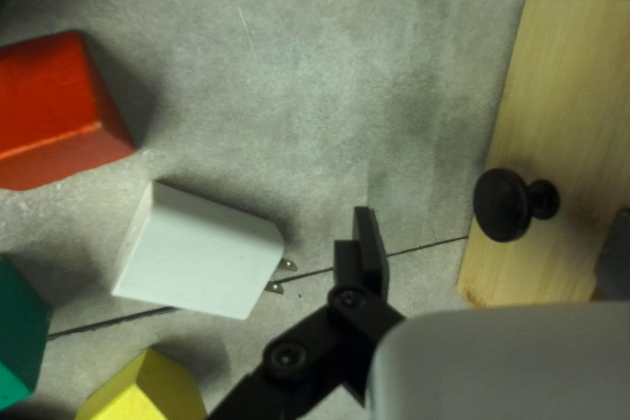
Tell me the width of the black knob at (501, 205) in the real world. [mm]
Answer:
33
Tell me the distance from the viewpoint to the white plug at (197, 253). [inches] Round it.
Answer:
6
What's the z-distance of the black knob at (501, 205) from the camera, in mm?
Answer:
178
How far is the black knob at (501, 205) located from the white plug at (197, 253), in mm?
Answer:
126
